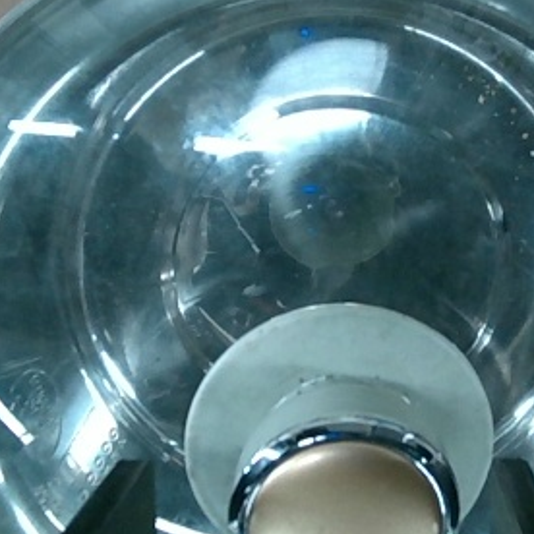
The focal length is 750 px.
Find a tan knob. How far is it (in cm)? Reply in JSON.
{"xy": [345, 531], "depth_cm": 14.4}
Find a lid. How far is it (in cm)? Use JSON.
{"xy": [267, 111], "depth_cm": 23.1}
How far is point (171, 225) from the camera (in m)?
0.250
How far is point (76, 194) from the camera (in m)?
0.207
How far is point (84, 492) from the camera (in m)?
0.228
